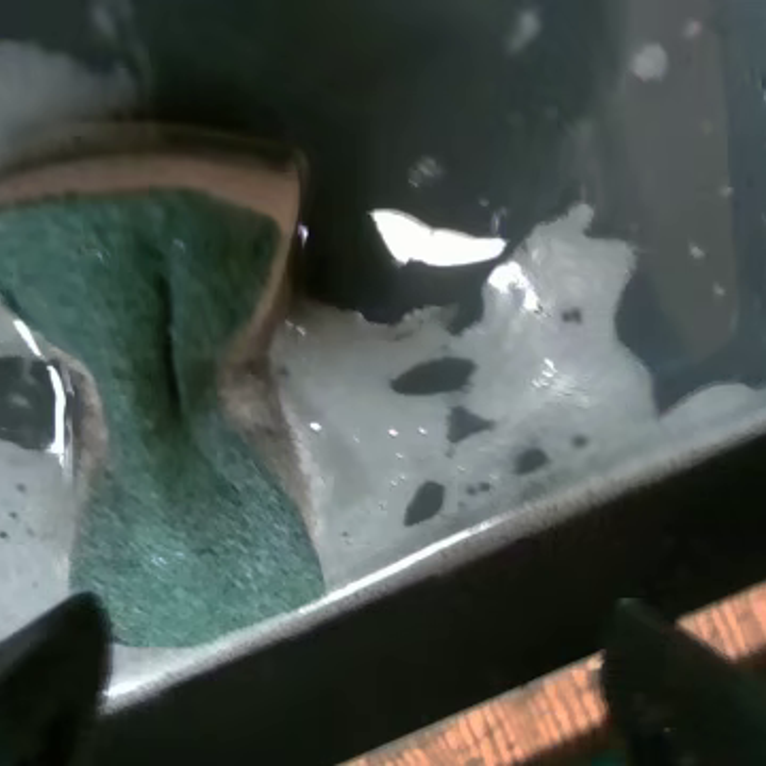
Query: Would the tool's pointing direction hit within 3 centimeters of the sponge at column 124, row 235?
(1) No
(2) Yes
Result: (1) No
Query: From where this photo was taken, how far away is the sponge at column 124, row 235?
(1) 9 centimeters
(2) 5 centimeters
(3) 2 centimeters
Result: (1) 9 centimeters
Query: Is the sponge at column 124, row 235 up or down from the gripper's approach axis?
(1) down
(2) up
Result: (2) up
